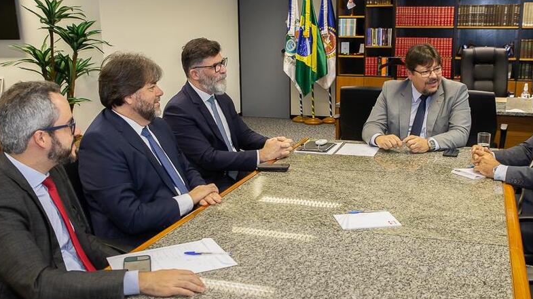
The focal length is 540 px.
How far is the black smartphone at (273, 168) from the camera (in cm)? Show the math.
Opposite edges: (257, 166), (289, 168)
Physical size across the line of sight ≈ 16.9 cm
Size in the image = √((289 - 257)² + (168 - 166)²) = 32 px
Distance from the camera = focal length · physical size / size in the image = 540 · 16.9 / 32 = 285.2 cm
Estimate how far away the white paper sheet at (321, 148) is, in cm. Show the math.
Opposite edges: (296, 148), (337, 149)
Physical size across the line of sight ≈ 25.1 cm
Size in the image = √((337 - 296)² + (149 - 148)²) = 41 px
Distance from the camera = focal length · physical size / size in the image = 540 · 25.1 / 41 = 330.6 cm
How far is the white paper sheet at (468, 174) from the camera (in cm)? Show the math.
Opposite edges: (452, 169), (484, 177)
Physical size across the line of sight ≈ 16.7 cm
Size in the image = √((484 - 452)² + (177 - 169)²) = 33 px
Distance from the camera = focal length · physical size / size in the image = 540 · 16.7 / 33 = 273.3 cm
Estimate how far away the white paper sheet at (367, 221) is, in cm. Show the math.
Opposite edges: (336, 222), (396, 218)
Physical size across the line of sight ≈ 22.1 cm
Size in the image = √((396 - 336)² + (222 - 218)²) = 60 px
Distance from the camera = focal length · physical size / size in the image = 540 · 22.1 / 60 = 198.9 cm
